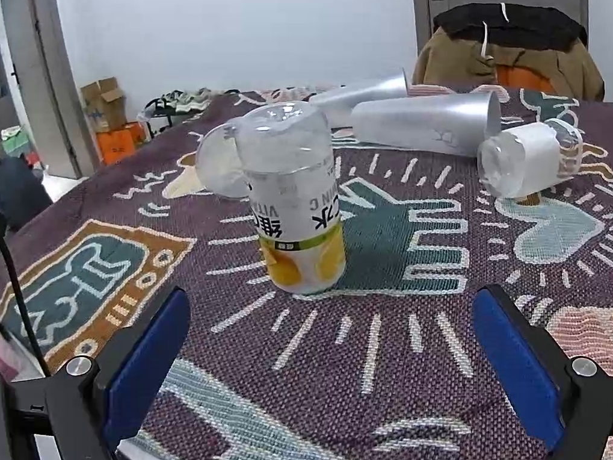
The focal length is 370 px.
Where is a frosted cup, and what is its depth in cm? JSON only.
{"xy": [455, 123], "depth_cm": 38.9}
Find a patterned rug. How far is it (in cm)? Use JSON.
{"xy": [361, 400], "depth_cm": 18.3}
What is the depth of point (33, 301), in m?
0.266
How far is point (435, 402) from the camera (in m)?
0.173
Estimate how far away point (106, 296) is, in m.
0.276
